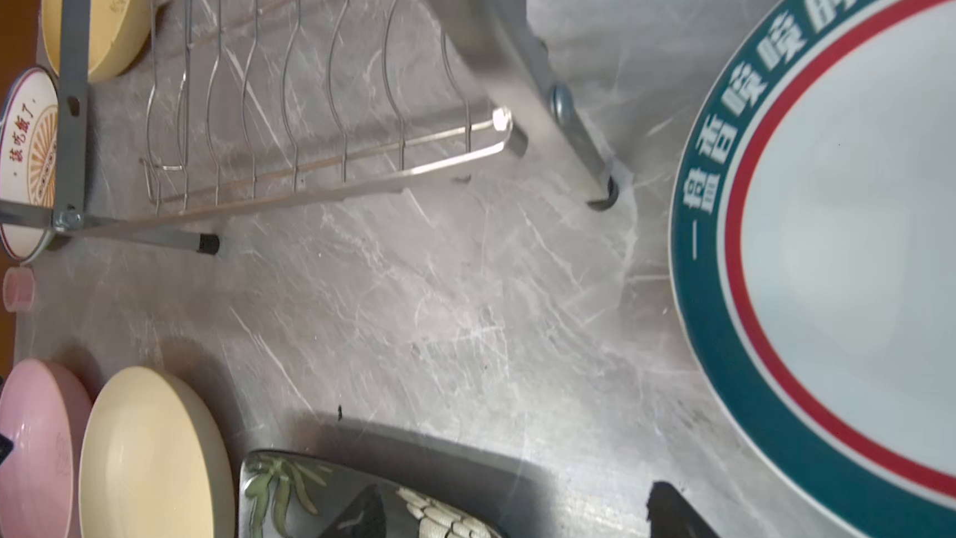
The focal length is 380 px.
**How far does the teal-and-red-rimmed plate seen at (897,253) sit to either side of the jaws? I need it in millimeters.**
Just about 135 mm to the right.

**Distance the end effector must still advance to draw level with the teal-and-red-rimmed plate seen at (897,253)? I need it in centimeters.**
5.9 cm more.

